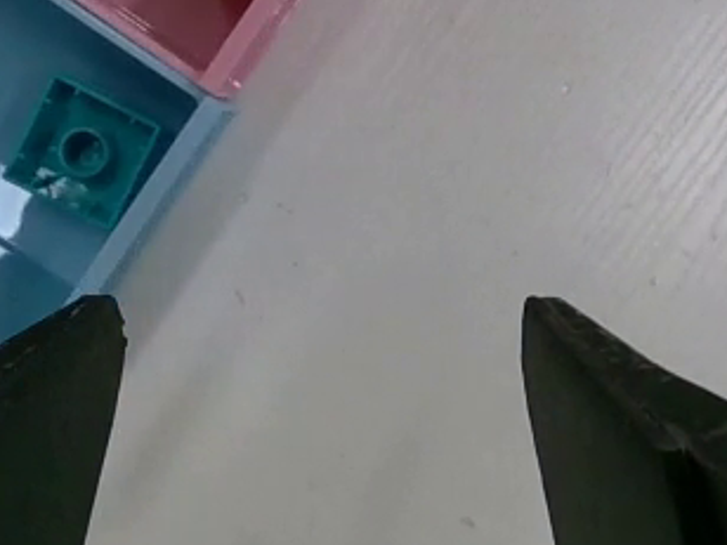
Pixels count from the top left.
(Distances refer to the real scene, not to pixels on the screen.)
straight-line distance the spot at (560, 442) to the spot at (697, 473):
4 centimeters.
estimated depth of the spot at (560, 442):
12 centimeters.
distance from camera to the spot at (697, 473):
8 centimeters.
